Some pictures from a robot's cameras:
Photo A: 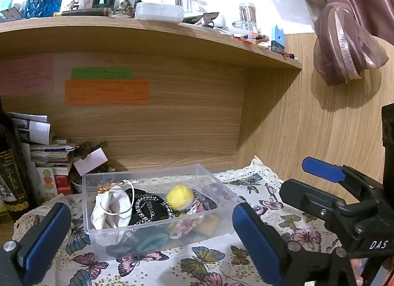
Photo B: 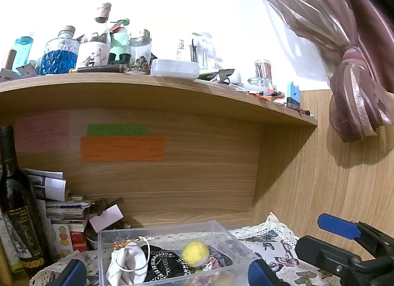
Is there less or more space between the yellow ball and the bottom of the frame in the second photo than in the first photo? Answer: less
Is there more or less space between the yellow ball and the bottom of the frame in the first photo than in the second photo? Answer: more
